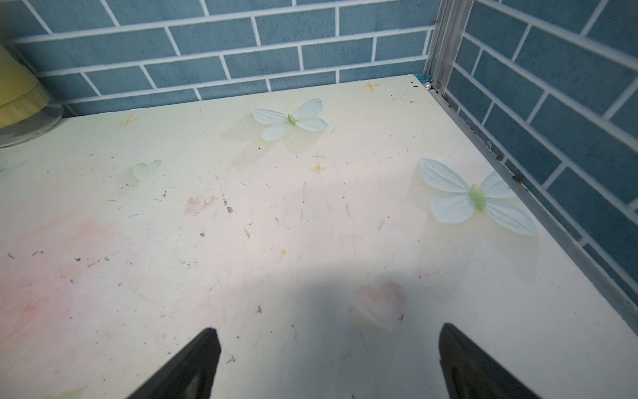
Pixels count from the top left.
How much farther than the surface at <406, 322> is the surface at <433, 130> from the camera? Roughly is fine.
About 133 millimetres.
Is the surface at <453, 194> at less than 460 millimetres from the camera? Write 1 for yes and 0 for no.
1
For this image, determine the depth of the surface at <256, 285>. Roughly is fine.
About 178 millimetres.
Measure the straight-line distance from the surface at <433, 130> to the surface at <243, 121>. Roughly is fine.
About 263 millimetres.
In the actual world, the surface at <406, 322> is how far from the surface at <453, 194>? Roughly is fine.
About 133 millimetres.
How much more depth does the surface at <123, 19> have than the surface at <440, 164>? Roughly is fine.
About 68 millimetres.
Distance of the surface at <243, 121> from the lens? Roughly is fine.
About 327 millimetres.
